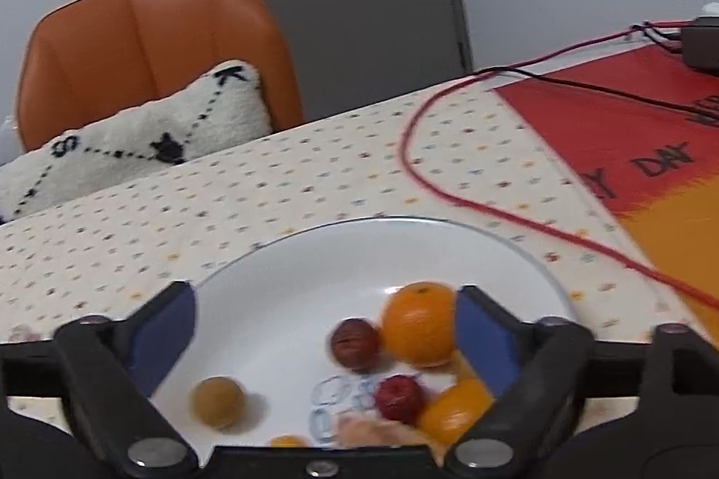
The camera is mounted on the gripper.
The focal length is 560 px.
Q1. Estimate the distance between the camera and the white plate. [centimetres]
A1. 29.7

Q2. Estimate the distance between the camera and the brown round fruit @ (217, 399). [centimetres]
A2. 23.8

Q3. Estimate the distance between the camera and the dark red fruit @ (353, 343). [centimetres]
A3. 25.1

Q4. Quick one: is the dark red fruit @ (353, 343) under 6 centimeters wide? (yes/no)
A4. Yes.

